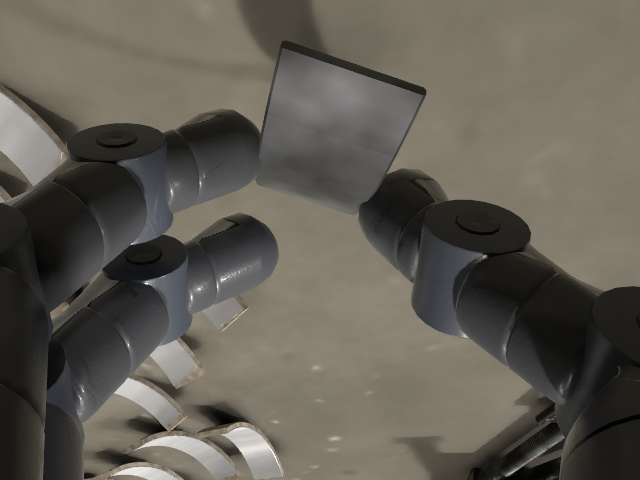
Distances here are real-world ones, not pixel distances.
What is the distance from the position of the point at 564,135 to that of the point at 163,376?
249mm

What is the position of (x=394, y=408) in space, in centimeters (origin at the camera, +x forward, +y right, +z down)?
(37.7, 4.7, 10.5)

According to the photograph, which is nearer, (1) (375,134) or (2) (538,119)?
(1) (375,134)

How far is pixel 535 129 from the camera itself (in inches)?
8.50

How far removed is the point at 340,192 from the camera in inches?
4.76

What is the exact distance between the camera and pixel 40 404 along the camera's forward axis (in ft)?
0.203

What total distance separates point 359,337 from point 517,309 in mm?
229

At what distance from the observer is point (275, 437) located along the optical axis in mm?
409

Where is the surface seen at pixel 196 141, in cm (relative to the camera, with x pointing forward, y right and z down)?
(10.7, -2.2, -1.8)

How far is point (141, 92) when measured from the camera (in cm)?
20.4

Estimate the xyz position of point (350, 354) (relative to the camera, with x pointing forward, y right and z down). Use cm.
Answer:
(33.0, 1.7, 6.3)

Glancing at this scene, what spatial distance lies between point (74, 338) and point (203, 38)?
4.87 inches

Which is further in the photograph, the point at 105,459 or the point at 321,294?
the point at 105,459

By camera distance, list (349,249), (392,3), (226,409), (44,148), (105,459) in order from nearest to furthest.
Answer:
(392,3) < (44,148) < (349,249) < (226,409) < (105,459)

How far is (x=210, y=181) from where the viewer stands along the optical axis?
0.110 metres

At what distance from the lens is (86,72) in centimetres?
19.8

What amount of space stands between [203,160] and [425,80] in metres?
0.116

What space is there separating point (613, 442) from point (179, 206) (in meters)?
0.077

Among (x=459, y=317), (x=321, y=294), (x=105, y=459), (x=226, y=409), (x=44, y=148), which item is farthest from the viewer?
(x=105, y=459)

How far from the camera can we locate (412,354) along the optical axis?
0.330 m

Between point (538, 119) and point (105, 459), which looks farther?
point (105, 459)

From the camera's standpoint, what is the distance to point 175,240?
0.119m
